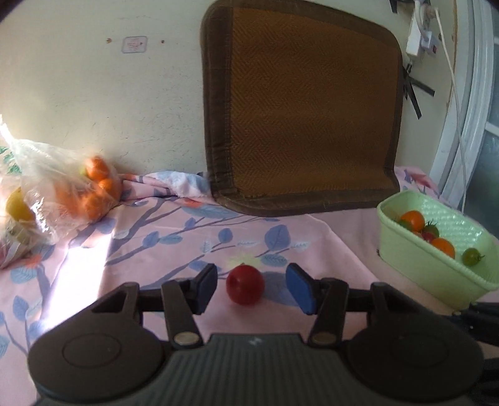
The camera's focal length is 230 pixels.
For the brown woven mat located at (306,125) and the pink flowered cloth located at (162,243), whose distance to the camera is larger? the brown woven mat
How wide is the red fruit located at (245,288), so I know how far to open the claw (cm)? 2.8 cm
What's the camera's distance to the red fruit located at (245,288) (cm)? 15.4 cm
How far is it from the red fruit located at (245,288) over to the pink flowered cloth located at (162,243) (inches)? 4.2 in
